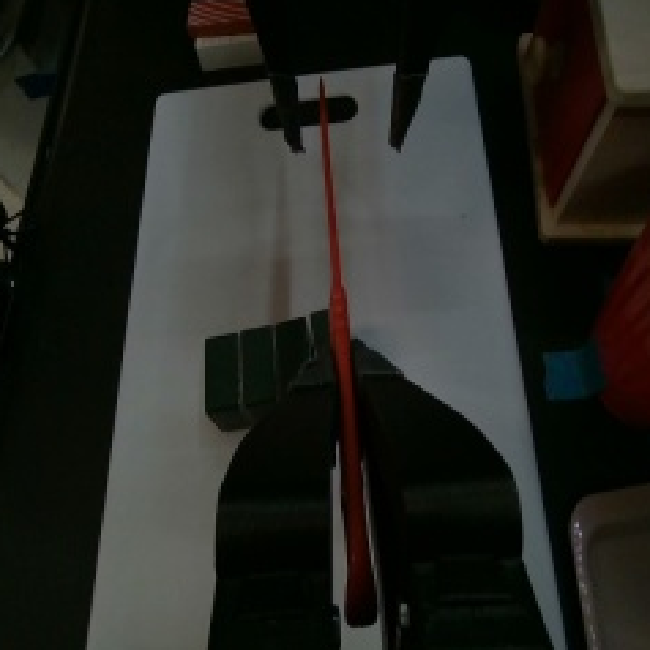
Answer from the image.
1. What depth does the camera see the spot at pixel (143, 413) at?
293 millimetres
2. What's the camera depth reading for the spot at pixel (386, 279)?
309 millimetres
3. Identify whichever of the spot at pixel (626, 599) and the spot at pixel (6, 342) lies farther from the camera.
The spot at pixel (6, 342)
4. Report the depth value at the spot at pixel (25, 435).
297 millimetres
5. What's the camera depth reading for the spot at pixel (96, 626)?
254 millimetres
